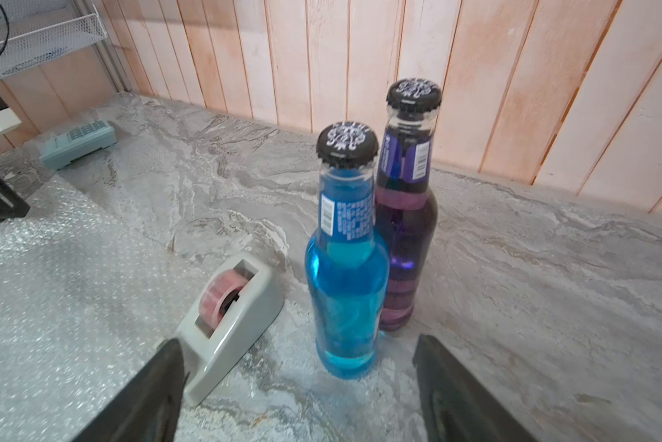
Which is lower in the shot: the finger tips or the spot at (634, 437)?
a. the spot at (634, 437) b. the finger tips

a

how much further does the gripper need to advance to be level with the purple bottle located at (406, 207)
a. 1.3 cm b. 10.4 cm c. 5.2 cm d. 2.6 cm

b

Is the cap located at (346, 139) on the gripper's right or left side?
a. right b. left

a

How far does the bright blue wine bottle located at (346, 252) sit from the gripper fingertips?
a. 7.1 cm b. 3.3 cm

a

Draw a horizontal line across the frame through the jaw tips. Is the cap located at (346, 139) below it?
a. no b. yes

a

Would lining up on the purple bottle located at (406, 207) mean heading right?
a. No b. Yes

b

